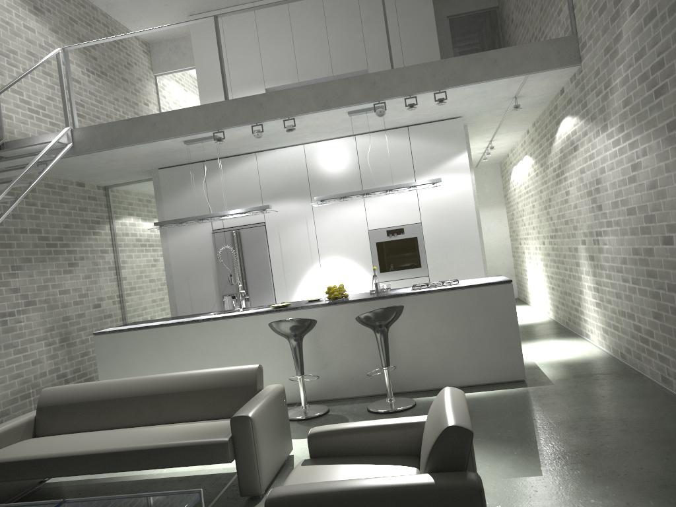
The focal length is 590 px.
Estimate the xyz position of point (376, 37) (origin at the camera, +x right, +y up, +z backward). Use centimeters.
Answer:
(65, 361, -978)

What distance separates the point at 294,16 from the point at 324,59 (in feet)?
3.00

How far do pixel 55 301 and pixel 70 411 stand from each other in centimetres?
346

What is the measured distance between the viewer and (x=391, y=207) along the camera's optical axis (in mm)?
7659

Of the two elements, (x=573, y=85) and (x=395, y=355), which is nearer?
(x=395, y=355)

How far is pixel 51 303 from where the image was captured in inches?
291

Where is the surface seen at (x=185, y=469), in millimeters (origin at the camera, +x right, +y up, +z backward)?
(-1143, -1617, -4378)

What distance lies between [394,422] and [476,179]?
10730mm

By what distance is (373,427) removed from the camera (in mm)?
2981

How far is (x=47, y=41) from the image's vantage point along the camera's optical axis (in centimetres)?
805

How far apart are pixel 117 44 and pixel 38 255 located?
14.8 ft

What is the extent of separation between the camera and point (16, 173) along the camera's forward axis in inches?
243

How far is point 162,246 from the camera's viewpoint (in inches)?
322

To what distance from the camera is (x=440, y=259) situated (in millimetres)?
7568

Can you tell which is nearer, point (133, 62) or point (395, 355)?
point (395, 355)

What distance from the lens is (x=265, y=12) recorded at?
10.1m

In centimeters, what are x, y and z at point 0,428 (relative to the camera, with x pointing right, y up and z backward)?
(-241, -125, -419)

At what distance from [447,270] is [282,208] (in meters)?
2.35

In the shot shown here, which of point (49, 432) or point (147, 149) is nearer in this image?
point (49, 432)

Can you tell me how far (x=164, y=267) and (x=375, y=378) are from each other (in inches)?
150

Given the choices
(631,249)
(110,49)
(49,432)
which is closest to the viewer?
(49,432)

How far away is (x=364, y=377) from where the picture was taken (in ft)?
19.1

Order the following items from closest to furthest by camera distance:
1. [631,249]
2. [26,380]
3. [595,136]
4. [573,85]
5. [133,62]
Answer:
[631,249] < [595,136] < [573,85] < [26,380] < [133,62]
